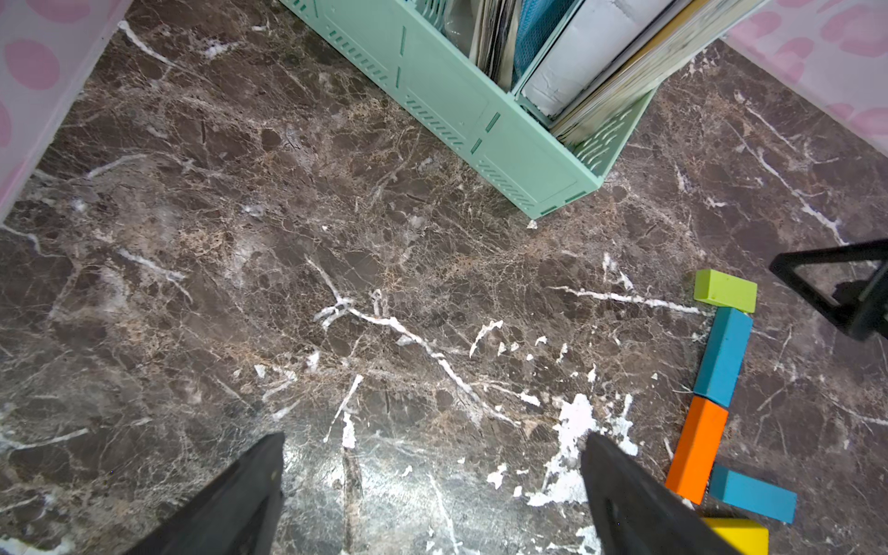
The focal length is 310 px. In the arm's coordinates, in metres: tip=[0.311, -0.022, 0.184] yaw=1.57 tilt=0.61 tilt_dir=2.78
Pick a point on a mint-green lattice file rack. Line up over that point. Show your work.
Mint-green lattice file rack: at (380, 33)
Spot straight below the gripper: (384, 362)
Gap right in the picture ≈ -0.010 m
Gap up in the picture ≈ 0.223 m
Picture right, in the arm's axes = (cos(yaw), sin(yaw)) = (cos(1.57), sin(1.57)) = (0.001, 1.000)
Picture up, in the arm's axes = (-sin(yaw), cos(yaw)) = (-1.000, 0.001)
Move = gap right · picture right + gap up · picture up = -0.010 · (0.001, 1.000) + 0.223 · (-1.000, 0.001) = (-0.223, -0.010) m
New position = tip + move = (0.311, -0.022) + (-0.223, -0.010) = (0.088, -0.032) m
Length of the move = √((-0.223)² + (-0.010)²) = 0.223 m
Lined up before moving (within 0.02 m)? 0.223 ≥ 0.02, so no
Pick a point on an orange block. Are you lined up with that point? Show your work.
Orange block: at (707, 417)
Spot straight below the gripper: (384, 362)
Gap right in the picture ≈ 0.310 m
Gap up in the picture ≈ -0.059 m
Picture right, in the arm's axes = (cos(yaw), sin(yaw)) = (cos(1.57), sin(1.57)) = (0.001, 1.000)
Picture up, in the arm's axes = (-sin(yaw), cos(yaw)) = (-1.000, 0.001)
Move = gap right · picture right + gap up · picture up = 0.310 · (0.001, 1.000) + (-0.059) · (-1.000, 0.001) = (0.059, 0.310) m
New position = tip + move = (0.311, -0.022) + (0.059, 0.310) = (0.370, 0.288) m
Length of the move = √(0.059² + 0.310²) = 0.316 m
Lined up (within 0.02 m)? 0.316 ≥ 0.02, so no
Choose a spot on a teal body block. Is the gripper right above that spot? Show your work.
Teal body block: at (732, 326)
Spot straight below the gripper: (384, 362)
Gap right in the picture ≈ 0.337 m
Gap up in the picture ≈ 0.022 m
Picture right, in the arm's axes = (cos(yaw), sin(yaw)) = (cos(1.57), sin(1.57)) = (0.001, 1.000)
Picture up, in the arm's axes = (-sin(yaw), cos(yaw)) = (-1.000, 0.001)
Move = gap right · picture right + gap up · picture up = 0.337 · (0.001, 1.000) + 0.022 · (-1.000, 0.001) = (-0.022, 0.337) m
New position = tip + move = (0.311, -0.022) + (-0.022, 0.337) = (0.289, 0.315) m
Length of the move = √((-0.022)² + 0.337²) = 0.338 m
Lined up (within 0.02 m)? 0.338 ≥ 0.02, so no
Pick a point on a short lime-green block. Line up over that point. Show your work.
Short lime-green block: at (719, 290)
Spot straight below the gripper: (384, 362)
Gap right in the picture ≈ 0.332 m
Gap up in the picture ≈ 0.056 m
Picture right, in the arm's axes = (cos(yaw), sin(yaw)) = (cos(1.57), sin(1.57)) = (0.001, 1.000)
Picture up, in the arm's axes = (-sin(yaw), cos(yaw)) = (-1.000, 0.001)
Move = gap right · picture right + gap up · picture up = 0.332 · (0.001, 1.000) + 0.056 · (-1.000, 0.001) = (-0.056, 0.332) m
New position = tip + move = (0.311, -0.022) + (-0.056, 0.332) = (0.255, 0.310) m
Length of the move = √((-0.056)² + 0.332²) = 0.337 m
Lined up before moving (within 0.02 m)? 0.337 ≥ 0.02, so no
